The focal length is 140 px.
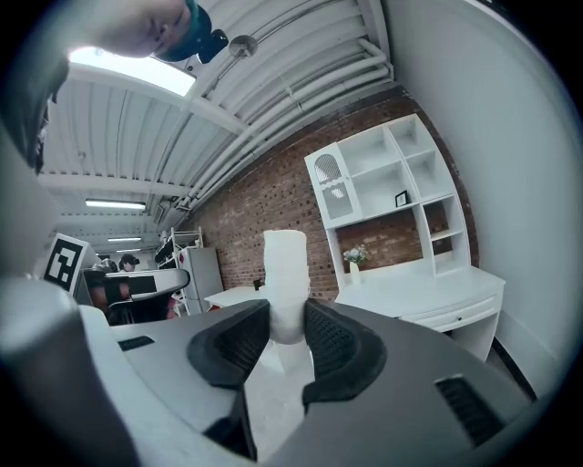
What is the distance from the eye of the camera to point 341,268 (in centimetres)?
110.6

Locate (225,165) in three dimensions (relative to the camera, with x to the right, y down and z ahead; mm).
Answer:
(-924, -900, 1743)

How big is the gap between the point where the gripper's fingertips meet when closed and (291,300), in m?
0.011

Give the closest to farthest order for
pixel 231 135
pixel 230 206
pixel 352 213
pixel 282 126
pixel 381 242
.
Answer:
pixel 352 213
pixel 381 242
pixel 282 126
pixel 231 135
pixel 230 206

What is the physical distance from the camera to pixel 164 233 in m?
2.665

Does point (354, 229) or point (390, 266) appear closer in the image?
point (390, 266)

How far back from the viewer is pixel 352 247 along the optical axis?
1195mm

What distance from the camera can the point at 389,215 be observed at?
1.033m

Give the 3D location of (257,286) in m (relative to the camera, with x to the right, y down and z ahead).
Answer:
(-0.410, 0.707, 1.589)

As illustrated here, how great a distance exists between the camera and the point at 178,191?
7.354 feet

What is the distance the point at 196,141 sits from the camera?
151.8 centimetres

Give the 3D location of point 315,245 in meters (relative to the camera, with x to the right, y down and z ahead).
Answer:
(0.254, 0.170, 1.387)

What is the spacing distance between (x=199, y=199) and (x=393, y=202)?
2.897 meters

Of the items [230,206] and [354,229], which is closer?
[354,229]

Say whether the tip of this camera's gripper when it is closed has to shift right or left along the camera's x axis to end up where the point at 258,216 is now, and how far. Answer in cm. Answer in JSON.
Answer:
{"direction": "left", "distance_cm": 42.3}

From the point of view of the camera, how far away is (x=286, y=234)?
105mm

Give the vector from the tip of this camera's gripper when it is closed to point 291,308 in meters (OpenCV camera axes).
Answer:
(0.007, 0.009, -0.008)

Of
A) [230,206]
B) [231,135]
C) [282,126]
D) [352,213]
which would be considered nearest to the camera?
[352,213]

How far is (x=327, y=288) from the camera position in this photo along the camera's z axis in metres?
1.319

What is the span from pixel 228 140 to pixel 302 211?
60.63 inches

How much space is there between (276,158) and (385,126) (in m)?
1.261

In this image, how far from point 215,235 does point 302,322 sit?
8.664 feet

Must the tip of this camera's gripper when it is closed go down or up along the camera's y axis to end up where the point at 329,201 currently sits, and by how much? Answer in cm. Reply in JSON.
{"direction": "up", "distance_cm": 26.4}

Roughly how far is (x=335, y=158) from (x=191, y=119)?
1736mm

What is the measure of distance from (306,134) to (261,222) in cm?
120.7

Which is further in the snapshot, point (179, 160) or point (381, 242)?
point (179, 160)

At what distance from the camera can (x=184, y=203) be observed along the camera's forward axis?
2306 mm
